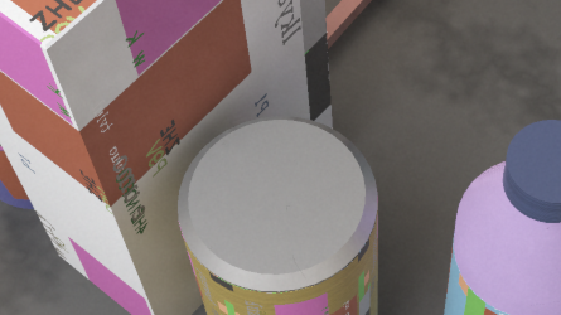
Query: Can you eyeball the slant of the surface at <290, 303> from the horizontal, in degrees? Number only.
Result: 90
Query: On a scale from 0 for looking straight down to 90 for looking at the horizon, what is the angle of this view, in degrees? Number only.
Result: 31
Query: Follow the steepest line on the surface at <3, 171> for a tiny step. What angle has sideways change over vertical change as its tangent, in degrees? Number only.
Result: 3
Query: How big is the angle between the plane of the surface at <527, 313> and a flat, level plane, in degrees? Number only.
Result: 90
